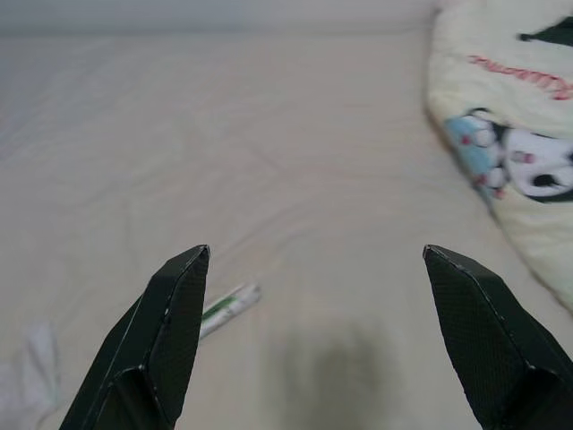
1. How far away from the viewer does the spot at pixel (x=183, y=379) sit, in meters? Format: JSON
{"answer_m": 0.083}
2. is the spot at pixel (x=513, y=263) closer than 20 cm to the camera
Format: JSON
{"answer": false}
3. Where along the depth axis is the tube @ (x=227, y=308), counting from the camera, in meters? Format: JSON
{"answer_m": 0.418}
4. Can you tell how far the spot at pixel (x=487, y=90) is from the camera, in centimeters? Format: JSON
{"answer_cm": 51.7}
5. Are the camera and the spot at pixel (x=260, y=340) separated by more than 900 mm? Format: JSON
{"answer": false}
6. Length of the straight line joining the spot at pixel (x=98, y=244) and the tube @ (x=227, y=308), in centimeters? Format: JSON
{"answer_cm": 23.6}
